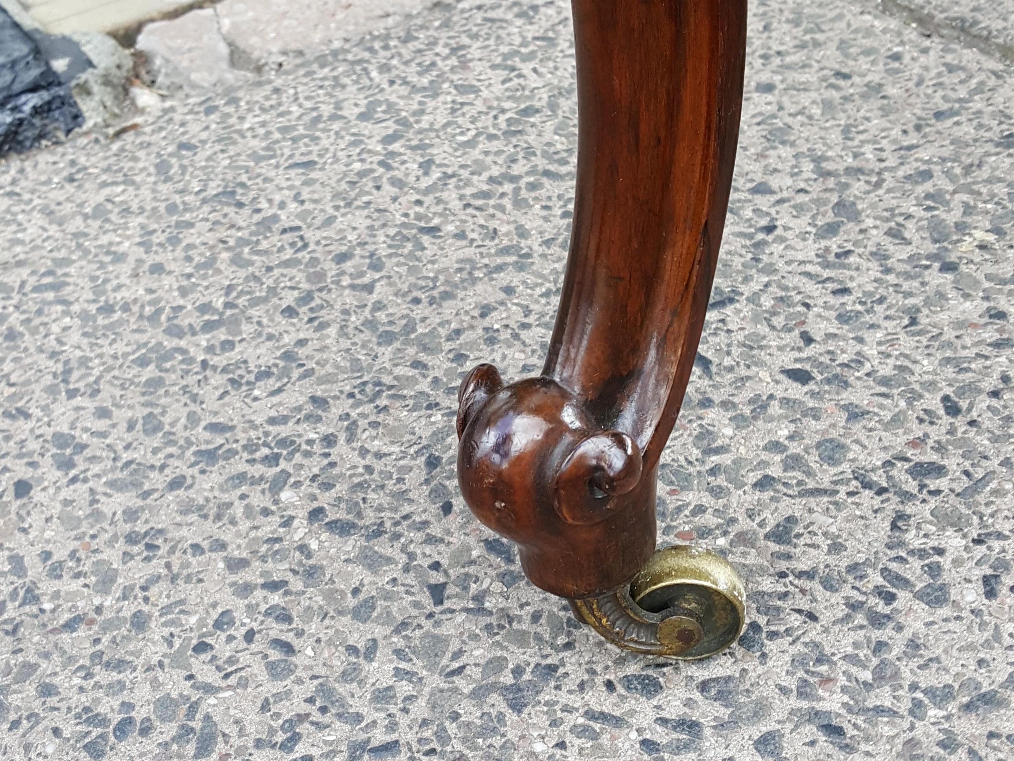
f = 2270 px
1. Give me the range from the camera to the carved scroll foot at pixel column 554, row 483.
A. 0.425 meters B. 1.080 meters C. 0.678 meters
C. 0.678 meters
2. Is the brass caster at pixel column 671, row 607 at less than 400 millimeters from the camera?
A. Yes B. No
B. No
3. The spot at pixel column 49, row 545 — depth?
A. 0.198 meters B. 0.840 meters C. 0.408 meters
B. 0.840 meters
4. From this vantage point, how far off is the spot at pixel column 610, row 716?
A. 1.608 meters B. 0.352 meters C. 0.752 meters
C. 0.752 meters
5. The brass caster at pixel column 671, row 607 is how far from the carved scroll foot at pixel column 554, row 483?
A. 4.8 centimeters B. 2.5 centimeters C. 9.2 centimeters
C. 9.2 centimeters
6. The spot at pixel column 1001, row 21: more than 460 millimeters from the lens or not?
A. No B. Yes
B. Yes
